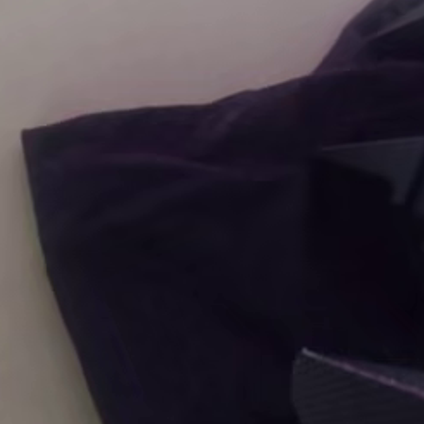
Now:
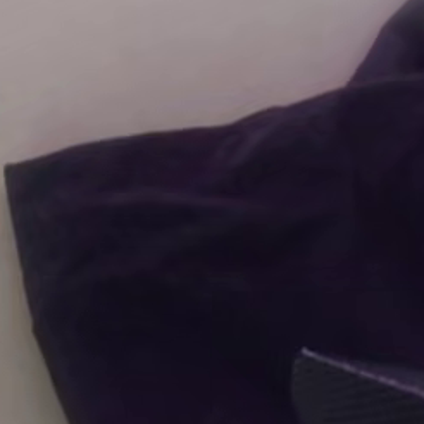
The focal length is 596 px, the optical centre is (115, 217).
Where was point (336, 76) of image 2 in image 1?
[303, 66]
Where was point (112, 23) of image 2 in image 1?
[113, 13]
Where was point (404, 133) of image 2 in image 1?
[359, 117]
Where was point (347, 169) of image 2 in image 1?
[309, 145]
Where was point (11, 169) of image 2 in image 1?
[27, 133]
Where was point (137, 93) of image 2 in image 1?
[133, 75]
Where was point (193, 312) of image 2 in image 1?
[180, 256]
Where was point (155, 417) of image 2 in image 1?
[148, 343]
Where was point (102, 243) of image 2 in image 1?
[105, 197]
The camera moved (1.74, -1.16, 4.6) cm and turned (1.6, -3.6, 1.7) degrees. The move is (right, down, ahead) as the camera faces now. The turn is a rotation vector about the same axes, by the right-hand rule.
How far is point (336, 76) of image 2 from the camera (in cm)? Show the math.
Same point in image 1: (303, 66)
Lens distortion: too large to triangulate
Estimated depth ≈ 28.5 cm
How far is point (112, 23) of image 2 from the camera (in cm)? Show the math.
Same point in image 1: (113, 13)
Lens distortion: too large to triangulate
Estimated depth ≈ 28.3 cm
